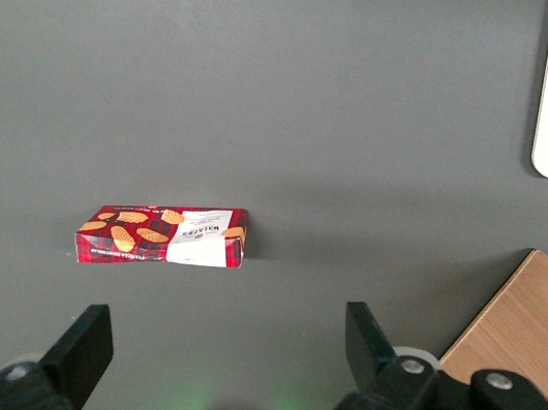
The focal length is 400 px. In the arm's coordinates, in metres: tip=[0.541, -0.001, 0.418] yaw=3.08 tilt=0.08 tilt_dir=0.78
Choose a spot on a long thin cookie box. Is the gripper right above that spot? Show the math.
Long thin cookie box: at (162, 235)
Spot straight below the gripper: (259, 150)
Gap right in the picture ≈ -0.129 m
Gap up in the picture ≈ -0.106 m
Picture right, in the arm's axes = (cos(yaw), sin(yaw)) = (cos(3.08), sin(3.08)) = (-0.998, 0.062)
Picture up, in the arm's axes = (-sin(yaw), cos(yaw)) = (-0.062, -0.998)
Move = gap right · picture right + gap up · picture up = -0.129 · (-0.998, 0.062) + (-0.106) · (-0.062, -0.998) = (0.135, 0.098) m
New position = tip + move = (0.541, -0.001) + (0.135, 0.098) = (0.676, 0.097) m
Distance to move = √(0.135² + 0.098²) = 0.167 m
Lined up (within 0.02 m)? 0.167 ≥ 0.02, so no
